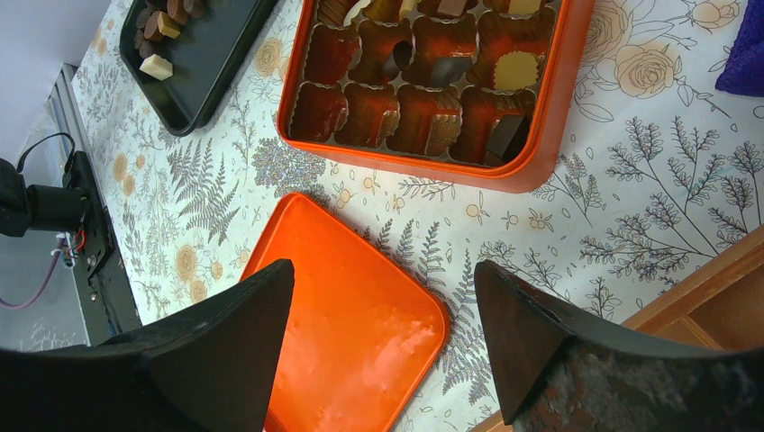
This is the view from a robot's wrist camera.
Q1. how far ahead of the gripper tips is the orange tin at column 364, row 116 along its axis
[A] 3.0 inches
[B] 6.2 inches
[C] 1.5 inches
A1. [B]

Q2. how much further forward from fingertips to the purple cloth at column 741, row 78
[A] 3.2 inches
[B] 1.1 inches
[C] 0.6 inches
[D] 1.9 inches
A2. [A]

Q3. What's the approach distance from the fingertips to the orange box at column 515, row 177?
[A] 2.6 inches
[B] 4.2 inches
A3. [A]

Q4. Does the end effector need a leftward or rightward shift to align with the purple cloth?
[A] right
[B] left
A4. [A]

